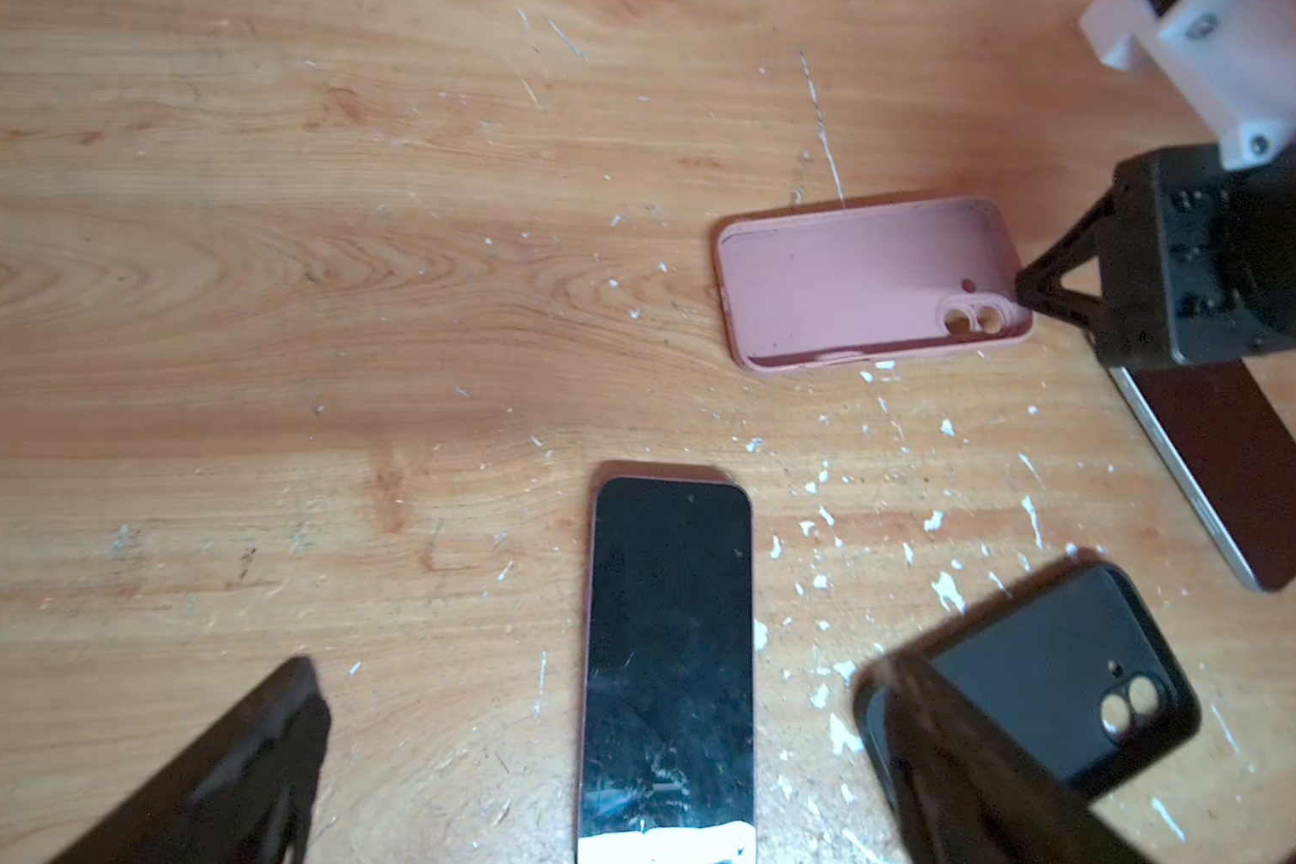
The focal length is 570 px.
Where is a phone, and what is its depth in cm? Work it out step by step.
Location: (669, 665)
Endpoints: (584, 677), (752, 677)
Size in the image = 752 - 584 = 168 px
True size ≈ 7.0 cm
Depth = focal length * true size / size in the image = 570 * 7.0 / 168 = 23.8 cm
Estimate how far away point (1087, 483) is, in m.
0.290
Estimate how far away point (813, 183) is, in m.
0.312
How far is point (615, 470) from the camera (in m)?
0.261
